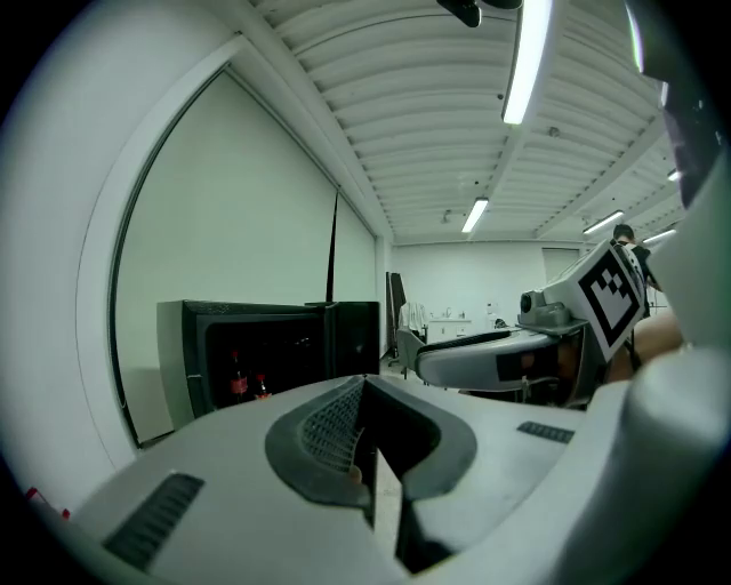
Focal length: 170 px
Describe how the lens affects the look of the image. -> The wide fisheye lens bends straight lines and leaves the corners dark.
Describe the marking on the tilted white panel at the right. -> A black-and-white square fiducial marker
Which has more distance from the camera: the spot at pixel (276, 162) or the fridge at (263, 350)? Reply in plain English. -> The spot at pixel (276, 162) is deeper.
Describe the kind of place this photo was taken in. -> It is a large indoor room with white walls and a ribbed white ceiling.
